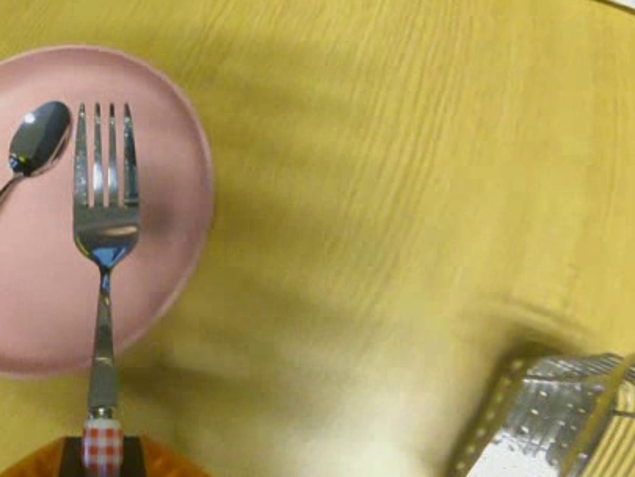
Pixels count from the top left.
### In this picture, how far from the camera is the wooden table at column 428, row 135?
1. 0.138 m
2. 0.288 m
2.

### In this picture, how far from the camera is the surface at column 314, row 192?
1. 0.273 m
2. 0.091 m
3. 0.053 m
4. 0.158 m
1.

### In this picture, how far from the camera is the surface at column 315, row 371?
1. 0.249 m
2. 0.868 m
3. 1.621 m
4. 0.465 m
1.

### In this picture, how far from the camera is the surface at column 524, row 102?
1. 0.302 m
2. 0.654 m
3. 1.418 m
1.

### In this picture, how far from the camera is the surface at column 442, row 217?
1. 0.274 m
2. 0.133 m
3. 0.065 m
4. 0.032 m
1.

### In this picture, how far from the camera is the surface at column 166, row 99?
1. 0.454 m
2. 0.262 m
2.

